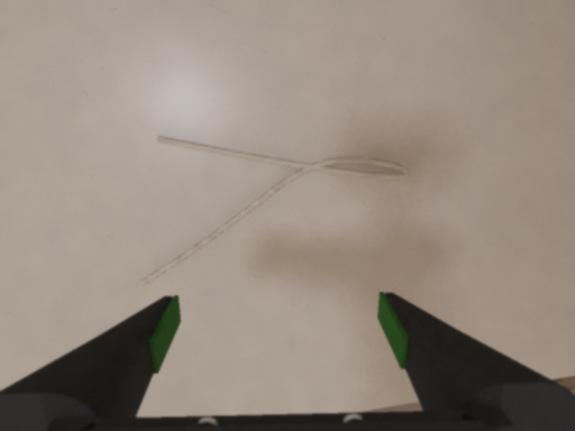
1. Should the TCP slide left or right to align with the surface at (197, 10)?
left
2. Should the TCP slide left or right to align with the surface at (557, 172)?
right
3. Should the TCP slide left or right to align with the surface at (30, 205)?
left
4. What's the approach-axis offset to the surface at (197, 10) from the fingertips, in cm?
23.7 cm
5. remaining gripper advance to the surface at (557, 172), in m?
0.257 m
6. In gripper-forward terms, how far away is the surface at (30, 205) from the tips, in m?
0.218 m
